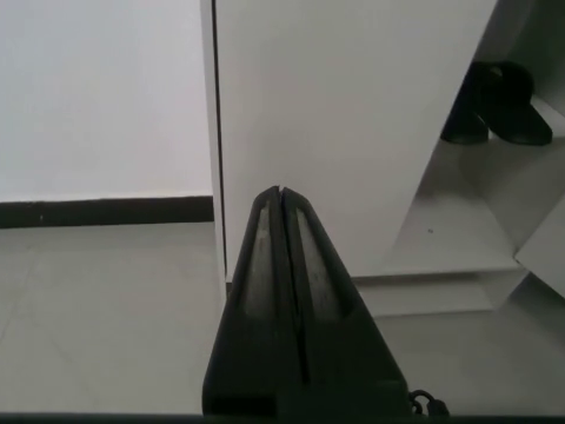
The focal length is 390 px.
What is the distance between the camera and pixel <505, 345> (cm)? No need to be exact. Pixel <505, 345> sits 79 cm from the camera.
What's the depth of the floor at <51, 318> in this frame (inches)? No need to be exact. Along the camera's viewing axis, the floor at <51, 318> is 29 in out.
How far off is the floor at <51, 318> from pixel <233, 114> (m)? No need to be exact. The segment joining pixel <233, 114> and the floor at <51, 318> has a length of 0.61 m.
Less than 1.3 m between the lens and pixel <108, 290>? Yep
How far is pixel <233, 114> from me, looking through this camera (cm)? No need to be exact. Pixel <233, 114> has a depth from the camera of 42 cm.
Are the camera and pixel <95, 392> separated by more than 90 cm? Nope
